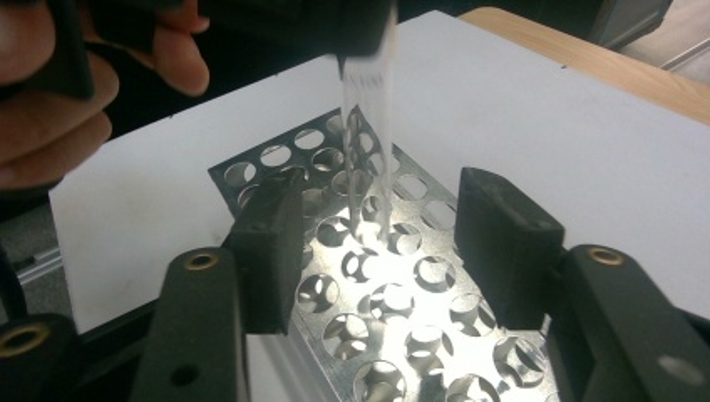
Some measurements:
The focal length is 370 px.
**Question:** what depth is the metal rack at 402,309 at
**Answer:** 151mm

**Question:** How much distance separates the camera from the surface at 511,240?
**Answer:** 76mm

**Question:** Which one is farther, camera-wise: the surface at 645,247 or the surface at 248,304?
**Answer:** The surface at 645,247

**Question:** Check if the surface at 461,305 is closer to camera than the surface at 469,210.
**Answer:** No

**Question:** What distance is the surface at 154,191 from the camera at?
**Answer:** 310mm

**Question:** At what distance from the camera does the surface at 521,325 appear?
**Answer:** 81mm

